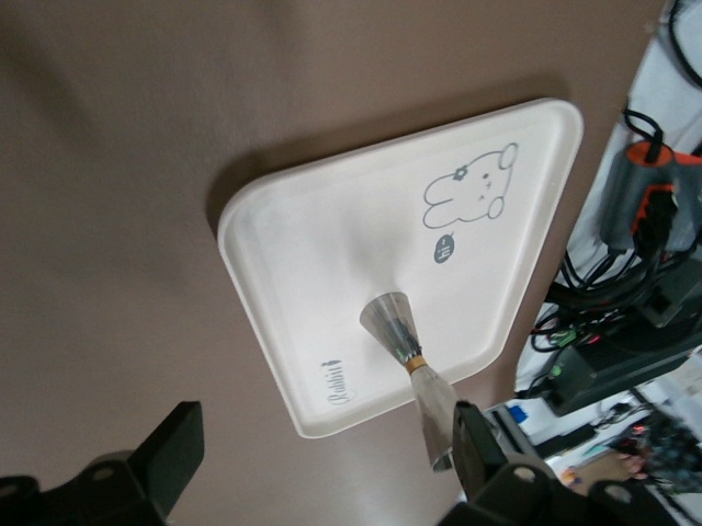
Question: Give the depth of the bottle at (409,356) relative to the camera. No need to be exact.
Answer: Roughly 0.29 metres

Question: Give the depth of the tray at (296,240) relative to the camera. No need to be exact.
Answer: Roughly 0.24 metres

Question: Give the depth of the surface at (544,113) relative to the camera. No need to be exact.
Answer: Roughly 0.24 metres

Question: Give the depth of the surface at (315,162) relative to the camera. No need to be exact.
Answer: Roughly 0.21 metres

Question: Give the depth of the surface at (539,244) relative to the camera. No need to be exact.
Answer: Roughly 0.32 metres

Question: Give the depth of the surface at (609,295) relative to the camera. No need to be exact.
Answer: Roughly 0.40 metres

